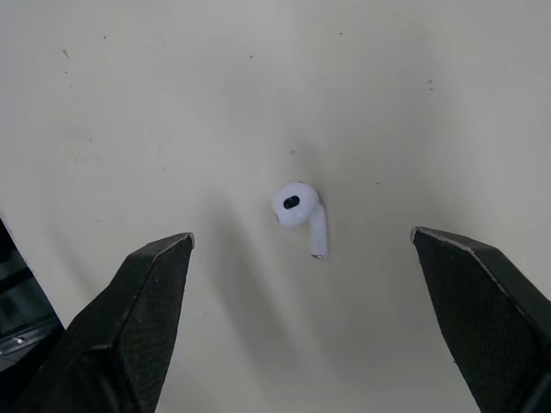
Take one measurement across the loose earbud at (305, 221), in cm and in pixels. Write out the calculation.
Actual size ≈ 3.2 cm
Endpoints: (287, 184), (323, 257)
Size in pixels = √((323 − 287)² + (257 − 184)²) = 81 px
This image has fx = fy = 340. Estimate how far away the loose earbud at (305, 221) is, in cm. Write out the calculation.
Distance = focal length × actual size ÷ size in pixels = 340 × 3.2 ÷ 81 = 13.4 cm
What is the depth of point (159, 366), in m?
0.07
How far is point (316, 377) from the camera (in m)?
0.15
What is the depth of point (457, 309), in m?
0.08
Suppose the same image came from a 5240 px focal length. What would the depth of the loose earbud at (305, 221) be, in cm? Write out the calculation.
Distance = focal length × actual size ÷ size in pixels = 5240 × 3.2 ÷ 81 = 207.0 cm
